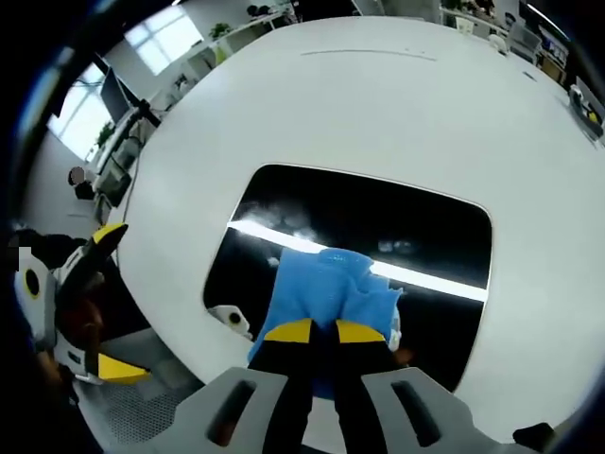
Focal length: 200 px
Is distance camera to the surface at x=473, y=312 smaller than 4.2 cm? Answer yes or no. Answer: No
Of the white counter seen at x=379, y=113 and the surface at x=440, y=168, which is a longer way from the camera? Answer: white counter seen at x=379, y=113
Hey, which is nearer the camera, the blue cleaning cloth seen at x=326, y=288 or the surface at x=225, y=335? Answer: blue cleaning cloth seen at x=326, y=288
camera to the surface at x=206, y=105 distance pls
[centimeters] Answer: 34.2
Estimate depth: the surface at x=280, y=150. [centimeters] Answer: 20.7
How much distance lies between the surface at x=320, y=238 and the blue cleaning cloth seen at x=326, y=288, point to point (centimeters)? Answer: 5.1
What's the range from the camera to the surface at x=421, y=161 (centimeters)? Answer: 16.0
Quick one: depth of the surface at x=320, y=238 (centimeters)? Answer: 15.3
